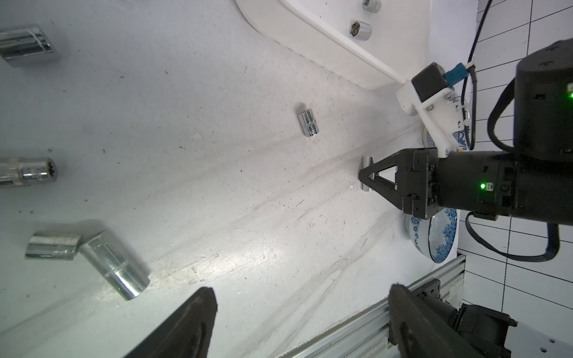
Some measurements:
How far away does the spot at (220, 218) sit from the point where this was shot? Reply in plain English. From where the picture was taken, the spot at (220, 218) is about 18.8 centimetres away.
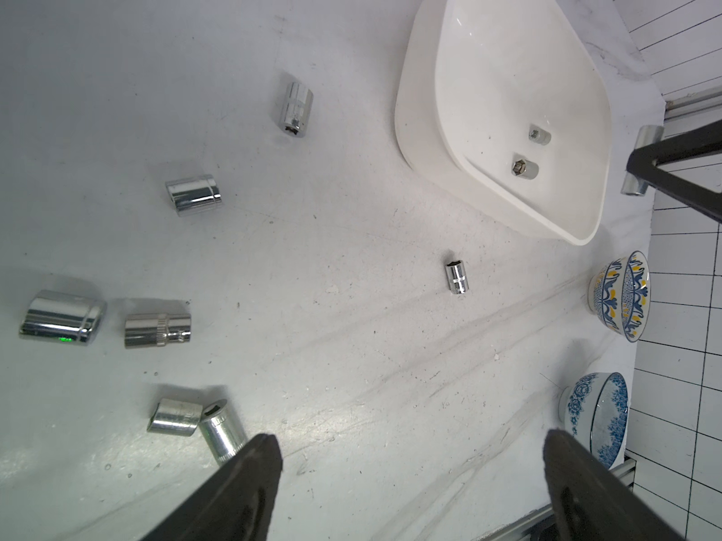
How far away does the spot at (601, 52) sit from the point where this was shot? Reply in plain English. From where the picture was taken, the spot at (601, 52) is about 41.7 centimetres away.
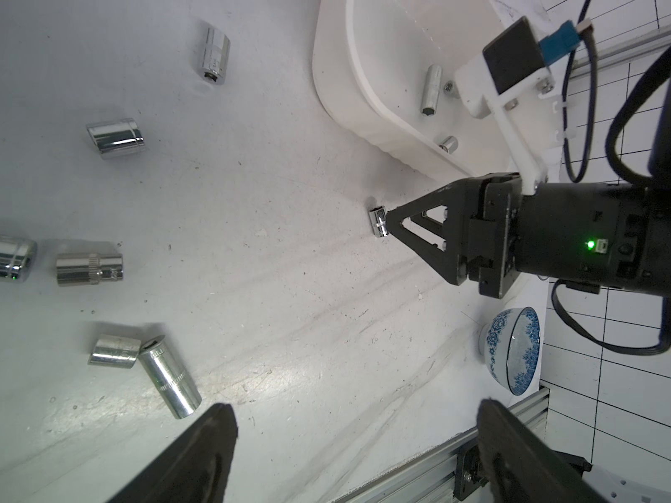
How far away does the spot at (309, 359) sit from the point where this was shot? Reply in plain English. From where the picture was taken, the spot at (309, 359) is about 25.1 centimetres away.
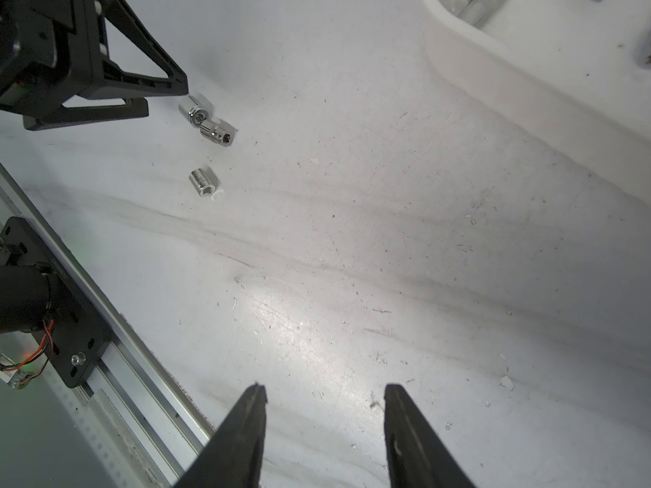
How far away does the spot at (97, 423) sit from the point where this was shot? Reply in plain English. From where the picture was taken, the spot at (97, 423) is about 27.3 centimetres away.
